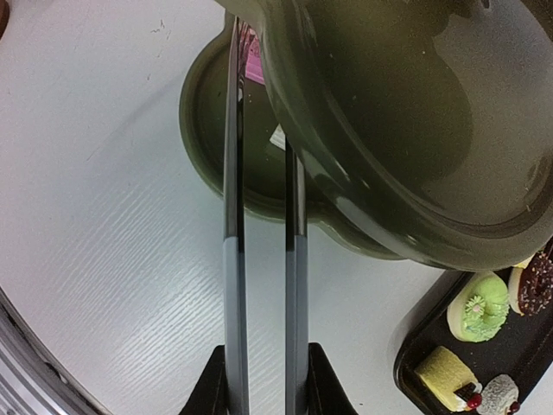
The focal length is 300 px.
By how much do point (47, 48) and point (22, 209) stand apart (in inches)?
5.92

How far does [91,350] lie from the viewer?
19.9cm

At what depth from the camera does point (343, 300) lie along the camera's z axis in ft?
0.721

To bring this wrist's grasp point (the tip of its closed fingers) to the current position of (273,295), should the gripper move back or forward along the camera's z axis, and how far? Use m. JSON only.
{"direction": "forward", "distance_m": 0.121}

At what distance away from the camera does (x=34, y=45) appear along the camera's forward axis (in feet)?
0.636

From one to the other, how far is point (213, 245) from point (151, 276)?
0.176 feet

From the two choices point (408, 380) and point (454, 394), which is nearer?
point (454, 394)

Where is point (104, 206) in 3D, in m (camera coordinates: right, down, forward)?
(-0.127, -0.001, 0.202)

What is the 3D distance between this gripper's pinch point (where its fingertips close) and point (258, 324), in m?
0.126

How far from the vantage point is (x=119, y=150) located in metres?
0.204

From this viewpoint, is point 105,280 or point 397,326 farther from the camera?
point 397,326

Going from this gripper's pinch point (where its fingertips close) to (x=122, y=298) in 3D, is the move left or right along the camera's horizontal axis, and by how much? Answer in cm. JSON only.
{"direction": "left", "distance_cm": 11.4}

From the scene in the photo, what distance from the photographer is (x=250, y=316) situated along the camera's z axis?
21.3cm

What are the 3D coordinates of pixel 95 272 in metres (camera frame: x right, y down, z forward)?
(-0.137, 0.051, 0.201)

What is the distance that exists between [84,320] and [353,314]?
220 mm

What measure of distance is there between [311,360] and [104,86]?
0.786ft

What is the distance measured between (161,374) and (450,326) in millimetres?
251

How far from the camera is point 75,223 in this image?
199 millimetres

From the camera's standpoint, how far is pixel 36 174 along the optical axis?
0.195m

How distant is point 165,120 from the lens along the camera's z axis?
0.208m

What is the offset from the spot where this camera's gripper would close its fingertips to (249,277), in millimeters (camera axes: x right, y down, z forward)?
(-15, -2, 120)

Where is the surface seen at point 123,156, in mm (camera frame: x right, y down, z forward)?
(-111, -39, 204)

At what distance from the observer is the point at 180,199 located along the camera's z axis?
0.684ft

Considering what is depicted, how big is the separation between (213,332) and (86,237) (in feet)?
0.404
